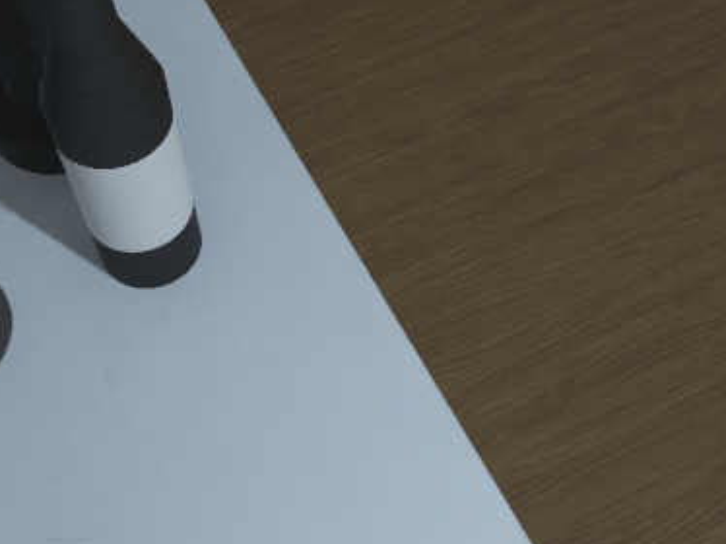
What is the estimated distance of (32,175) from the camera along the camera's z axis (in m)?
0.602

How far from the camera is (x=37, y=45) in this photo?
0.532 metres

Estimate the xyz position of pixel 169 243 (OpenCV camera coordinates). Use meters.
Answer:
(-0.104, -0.015, 0.534)

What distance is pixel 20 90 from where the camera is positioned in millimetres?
562

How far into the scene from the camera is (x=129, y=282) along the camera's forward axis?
560 millimetres

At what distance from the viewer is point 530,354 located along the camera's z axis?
152.6 centimetres

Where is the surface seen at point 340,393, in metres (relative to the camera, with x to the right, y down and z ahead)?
(-0.012, 0.064, 0.533)

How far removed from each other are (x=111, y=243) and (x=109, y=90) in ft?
0.381

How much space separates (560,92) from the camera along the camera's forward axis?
1.783 meters

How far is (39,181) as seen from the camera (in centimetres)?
60.0

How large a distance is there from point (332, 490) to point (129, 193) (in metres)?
0.179

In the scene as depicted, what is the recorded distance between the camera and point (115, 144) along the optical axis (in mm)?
450
